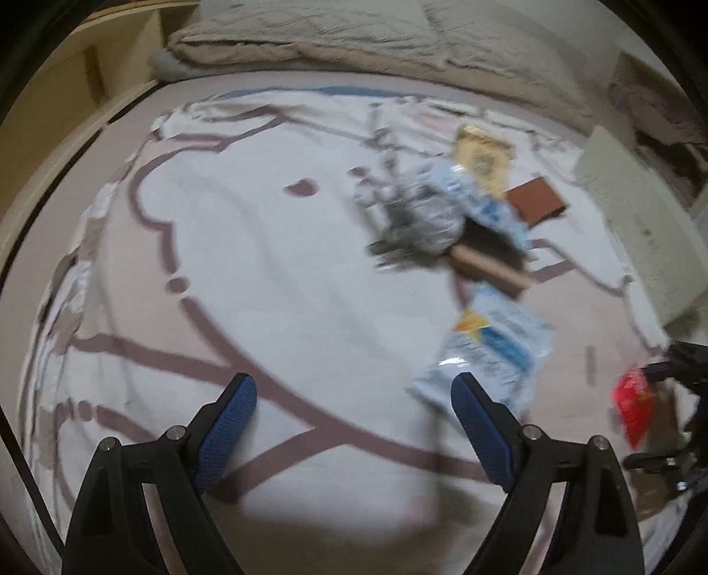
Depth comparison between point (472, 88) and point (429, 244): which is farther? point (472, 88)
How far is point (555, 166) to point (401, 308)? 38.9 cm
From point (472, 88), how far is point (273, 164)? 60.6 cm
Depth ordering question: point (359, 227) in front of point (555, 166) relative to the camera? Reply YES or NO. YES
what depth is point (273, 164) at 20.1 cm
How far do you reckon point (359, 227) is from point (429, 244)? 4.8 cm
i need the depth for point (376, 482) 10.2 cm
